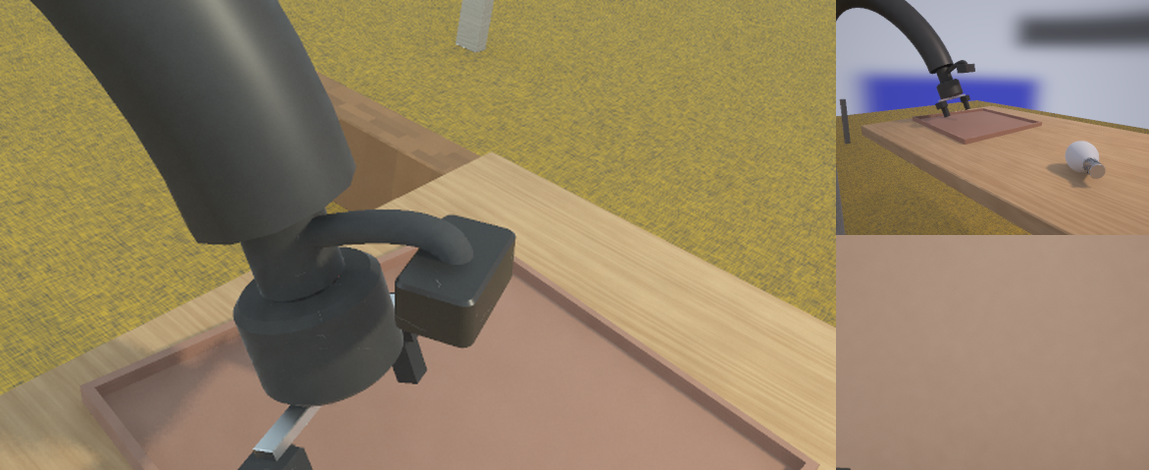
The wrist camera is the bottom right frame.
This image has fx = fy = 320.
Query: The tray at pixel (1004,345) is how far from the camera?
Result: 16.0 centimetres.
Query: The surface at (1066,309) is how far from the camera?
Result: 15.8 centimetres.
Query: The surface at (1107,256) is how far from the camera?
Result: 15.8 centimetres.
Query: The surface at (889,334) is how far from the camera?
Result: 16.7 centimetres.
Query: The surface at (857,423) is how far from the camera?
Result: 16.5 centimetres.
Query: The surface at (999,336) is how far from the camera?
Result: 16.1 centimetres.
